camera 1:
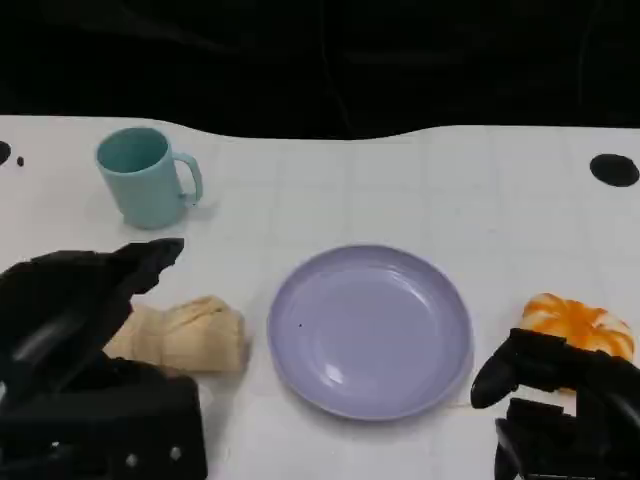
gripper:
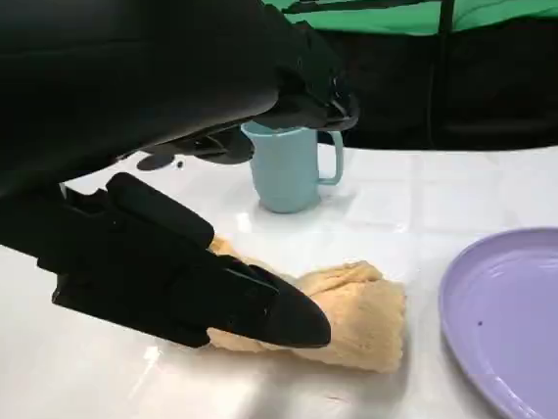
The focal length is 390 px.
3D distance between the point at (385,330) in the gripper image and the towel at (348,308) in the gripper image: 2.5 cm
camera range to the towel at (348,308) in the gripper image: 24.4 cm
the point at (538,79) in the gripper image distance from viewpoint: 72.3 cm
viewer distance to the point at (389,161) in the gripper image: 51.6 cm
